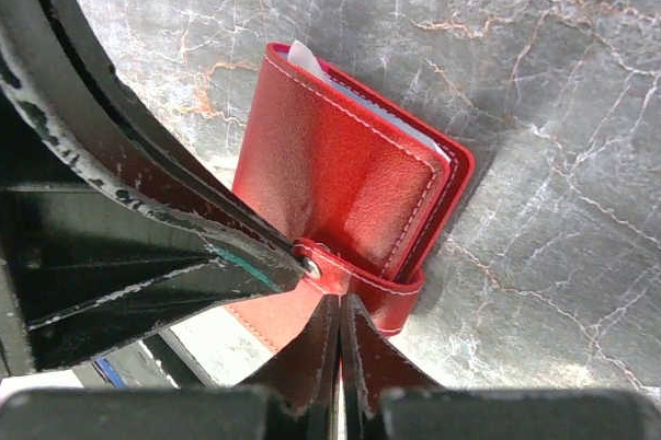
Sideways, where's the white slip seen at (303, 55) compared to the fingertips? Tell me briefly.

About 0.012 m left.

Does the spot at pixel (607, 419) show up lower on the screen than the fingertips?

Yes.

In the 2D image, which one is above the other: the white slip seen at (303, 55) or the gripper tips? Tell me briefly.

In the 2D image, the white slip seen at (303, 55) is above the gripper tips.

